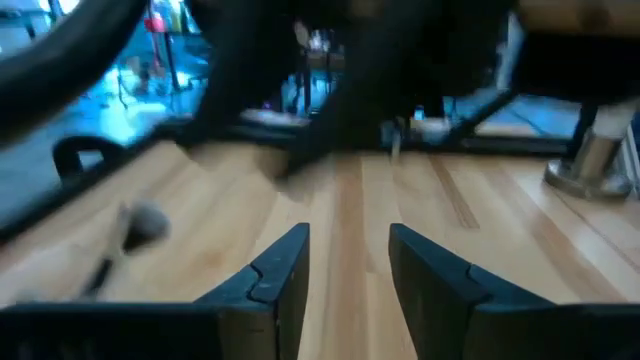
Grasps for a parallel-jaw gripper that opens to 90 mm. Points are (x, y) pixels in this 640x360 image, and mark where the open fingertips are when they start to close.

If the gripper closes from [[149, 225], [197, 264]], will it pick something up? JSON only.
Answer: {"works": true}

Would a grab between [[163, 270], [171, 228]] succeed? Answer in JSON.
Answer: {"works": true}

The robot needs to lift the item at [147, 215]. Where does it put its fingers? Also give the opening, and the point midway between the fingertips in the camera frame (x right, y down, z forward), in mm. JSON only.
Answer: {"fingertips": [[130, 287], [175, 223]], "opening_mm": 55, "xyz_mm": [-95, 39, 185]}

